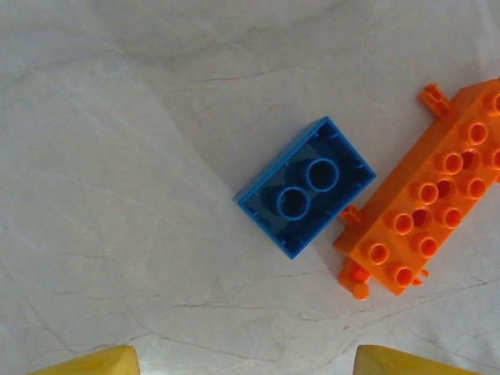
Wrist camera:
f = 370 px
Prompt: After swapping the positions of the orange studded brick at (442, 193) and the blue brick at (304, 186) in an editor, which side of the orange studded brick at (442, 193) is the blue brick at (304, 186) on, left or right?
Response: right

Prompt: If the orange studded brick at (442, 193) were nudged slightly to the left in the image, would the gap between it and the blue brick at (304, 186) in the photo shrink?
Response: yes

